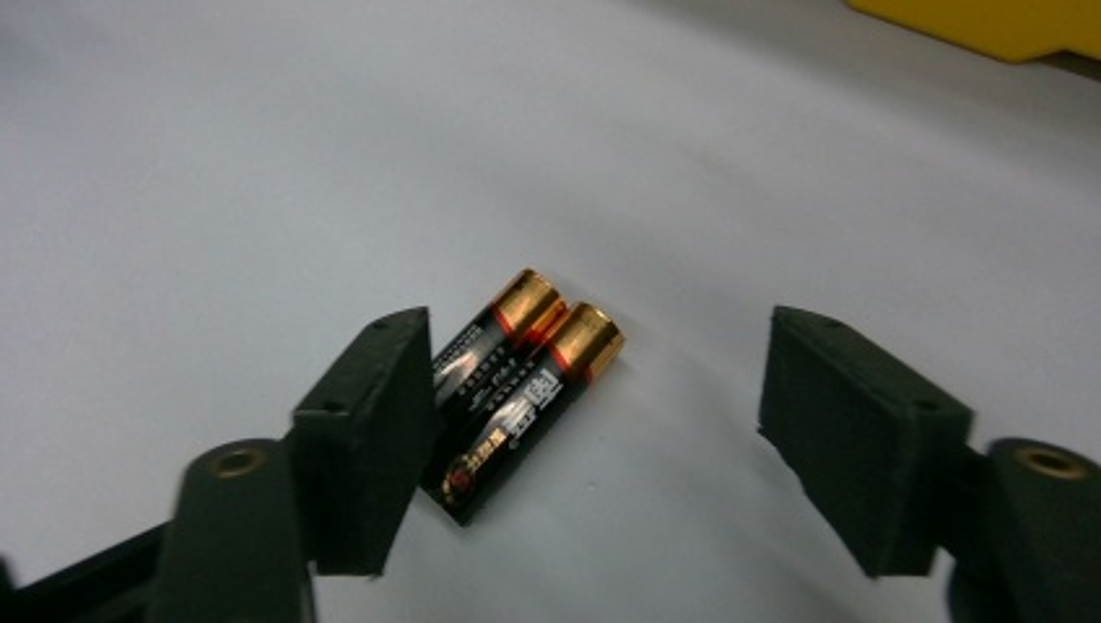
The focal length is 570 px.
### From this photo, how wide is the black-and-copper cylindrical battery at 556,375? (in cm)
1.2 cm

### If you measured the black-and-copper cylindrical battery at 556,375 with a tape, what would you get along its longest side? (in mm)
48 mm

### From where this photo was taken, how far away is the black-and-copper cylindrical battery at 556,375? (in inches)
4.4 in

